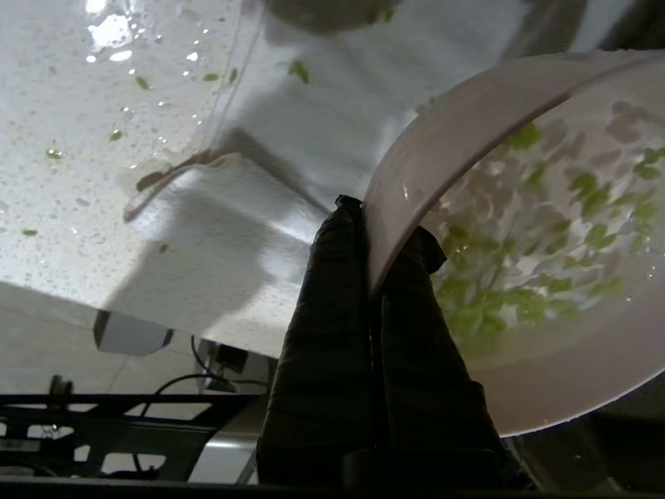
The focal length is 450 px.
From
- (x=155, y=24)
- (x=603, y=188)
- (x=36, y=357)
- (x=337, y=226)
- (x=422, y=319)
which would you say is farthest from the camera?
(x=36, y=357)

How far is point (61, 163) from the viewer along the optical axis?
0.906 ft

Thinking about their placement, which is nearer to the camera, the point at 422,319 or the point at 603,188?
the point at 422,319

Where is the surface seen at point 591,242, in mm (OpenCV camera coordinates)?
(96, -3, 169)

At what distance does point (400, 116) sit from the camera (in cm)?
31.5

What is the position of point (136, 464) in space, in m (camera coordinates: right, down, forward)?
(-0.185, 0.202, 0.412)

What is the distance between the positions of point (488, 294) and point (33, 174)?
0.275 m

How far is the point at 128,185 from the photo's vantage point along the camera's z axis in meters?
0.296

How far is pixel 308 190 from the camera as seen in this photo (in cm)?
33.0

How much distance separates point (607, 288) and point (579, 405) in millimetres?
45

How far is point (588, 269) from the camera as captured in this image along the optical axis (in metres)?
0.172

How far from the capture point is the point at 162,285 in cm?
34.7

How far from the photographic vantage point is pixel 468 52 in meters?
0.300

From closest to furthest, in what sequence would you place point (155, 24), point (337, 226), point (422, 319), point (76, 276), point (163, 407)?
point (422, 319) → point (337, 226) → point (155, 24) → point (76, 276) → point (163, 407)

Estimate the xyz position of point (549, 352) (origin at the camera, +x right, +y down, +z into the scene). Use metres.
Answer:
(0.085, 0.040, 0.178)

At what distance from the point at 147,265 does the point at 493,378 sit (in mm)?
256

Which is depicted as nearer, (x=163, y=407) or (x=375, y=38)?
(x=375, y=38)

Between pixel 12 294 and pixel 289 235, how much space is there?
1.313m

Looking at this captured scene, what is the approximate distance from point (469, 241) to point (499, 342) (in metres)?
0.046

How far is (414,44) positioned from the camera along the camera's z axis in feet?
0.949

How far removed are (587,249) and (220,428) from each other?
369mm

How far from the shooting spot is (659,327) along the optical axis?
16.8 centimetres

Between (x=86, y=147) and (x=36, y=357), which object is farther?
(x=36, y=357)
